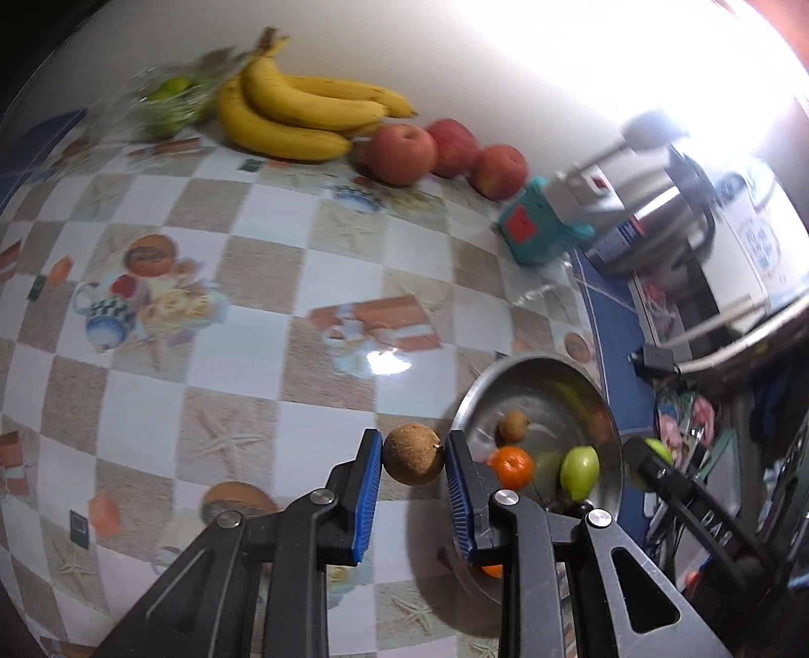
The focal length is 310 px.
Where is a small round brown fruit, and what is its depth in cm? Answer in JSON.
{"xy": [411, 451], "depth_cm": 10.8}
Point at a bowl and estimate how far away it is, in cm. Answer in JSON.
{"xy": [543, 384], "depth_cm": 27.7}
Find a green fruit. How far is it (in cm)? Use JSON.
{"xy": [580, 469], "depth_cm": 23.8}
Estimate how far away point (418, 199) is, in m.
0.30
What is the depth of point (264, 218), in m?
0.22
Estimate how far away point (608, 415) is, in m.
0.28
